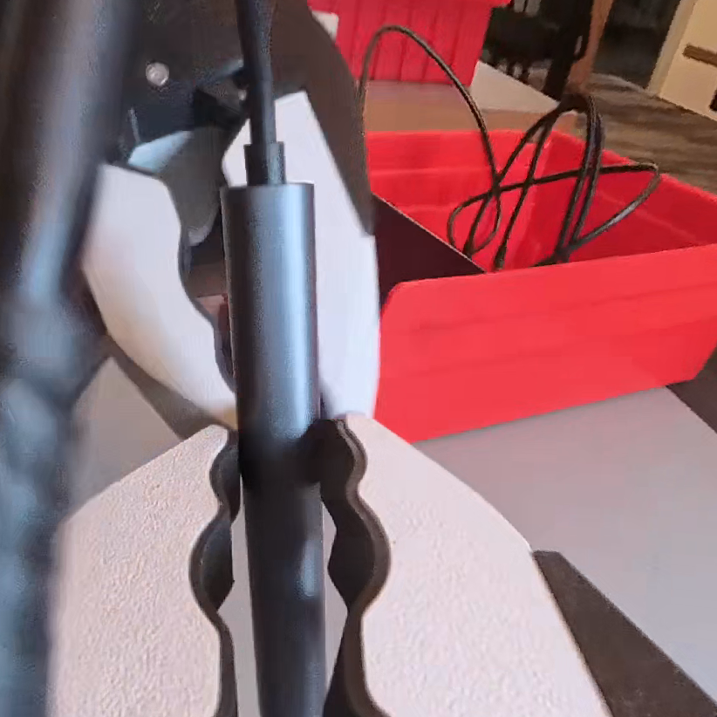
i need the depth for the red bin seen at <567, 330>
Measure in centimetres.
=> 38.3
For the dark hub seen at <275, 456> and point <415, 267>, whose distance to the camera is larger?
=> point <415, 267>
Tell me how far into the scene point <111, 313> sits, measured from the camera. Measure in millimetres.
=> 166
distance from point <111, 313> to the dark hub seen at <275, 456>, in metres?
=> 0.068
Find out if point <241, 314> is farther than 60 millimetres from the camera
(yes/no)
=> Yes
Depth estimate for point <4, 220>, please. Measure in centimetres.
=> 7.1
